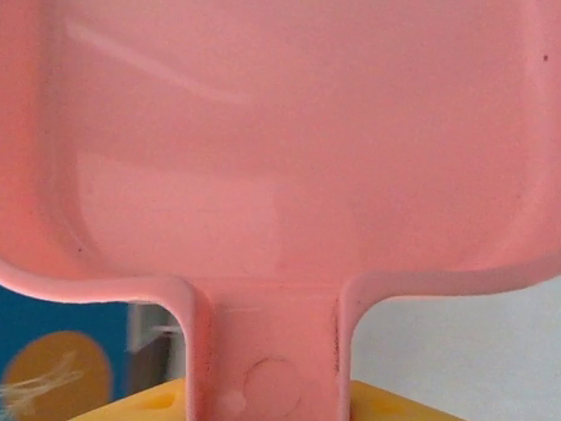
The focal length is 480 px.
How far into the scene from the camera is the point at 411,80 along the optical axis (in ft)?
0.396

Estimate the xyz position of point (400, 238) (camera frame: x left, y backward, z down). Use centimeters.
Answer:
(-2.7, -11.1, 0.6)

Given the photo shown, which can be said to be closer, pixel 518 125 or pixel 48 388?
pixel 518 125

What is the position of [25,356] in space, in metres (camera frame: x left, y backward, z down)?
(0.380, -0.690, 0.217)

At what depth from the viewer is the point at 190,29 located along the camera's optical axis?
0.129 m

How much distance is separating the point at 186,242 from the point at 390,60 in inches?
2.68

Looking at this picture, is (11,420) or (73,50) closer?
(73,50)

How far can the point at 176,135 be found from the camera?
0.121m

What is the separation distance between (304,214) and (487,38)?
63 millimetres

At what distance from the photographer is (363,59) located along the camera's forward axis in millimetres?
124

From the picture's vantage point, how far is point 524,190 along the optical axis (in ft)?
0.355

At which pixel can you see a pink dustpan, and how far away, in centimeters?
(281, 121), 12.2 centimeters

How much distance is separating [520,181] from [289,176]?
0.172 feet

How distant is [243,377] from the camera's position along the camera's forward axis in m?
0.073

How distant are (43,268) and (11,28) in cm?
6.2

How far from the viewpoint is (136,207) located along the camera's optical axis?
0.115 m

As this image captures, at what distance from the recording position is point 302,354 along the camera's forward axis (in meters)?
0.073

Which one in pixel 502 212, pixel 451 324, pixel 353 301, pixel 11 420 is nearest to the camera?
pixel 353 301
